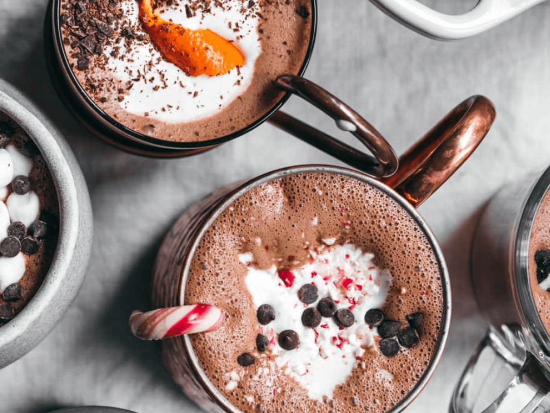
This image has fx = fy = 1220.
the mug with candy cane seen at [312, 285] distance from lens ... 40.9 cm
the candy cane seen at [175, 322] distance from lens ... 38.0 cm
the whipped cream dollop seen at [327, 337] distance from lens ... 41.1 cm
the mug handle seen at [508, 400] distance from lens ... 41.8 cm
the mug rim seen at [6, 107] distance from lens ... 37.7 cm
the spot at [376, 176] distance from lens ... 41.3 cm
